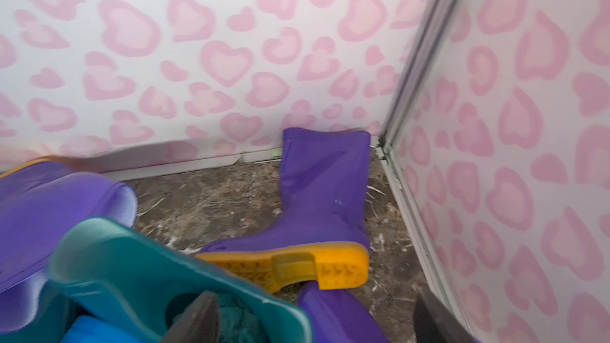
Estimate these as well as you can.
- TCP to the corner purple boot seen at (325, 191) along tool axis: 31.3cm
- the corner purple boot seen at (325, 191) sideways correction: Right: 1.4cm
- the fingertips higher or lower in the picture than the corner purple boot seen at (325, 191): Lower
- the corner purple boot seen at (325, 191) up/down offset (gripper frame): Down: 18.0cm
